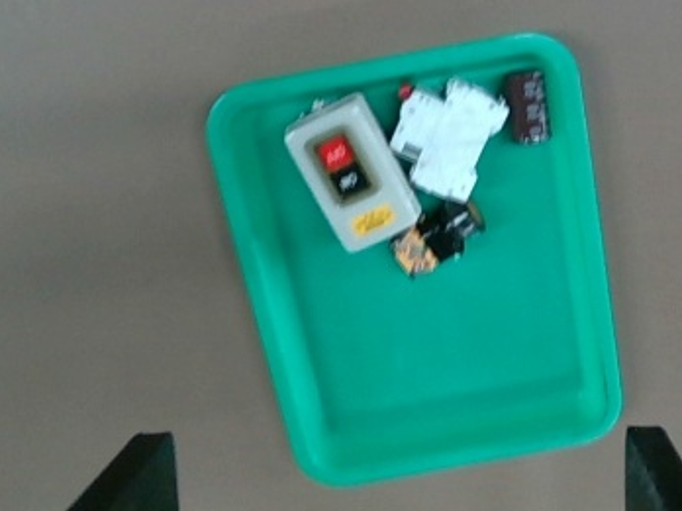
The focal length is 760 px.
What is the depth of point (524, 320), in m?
0.605
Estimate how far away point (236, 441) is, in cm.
62.7
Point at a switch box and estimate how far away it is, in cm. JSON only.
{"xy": [343, 179], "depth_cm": 51.8}
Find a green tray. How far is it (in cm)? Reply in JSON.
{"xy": [410, 363], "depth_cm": 61.2}
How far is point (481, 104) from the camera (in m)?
0.533
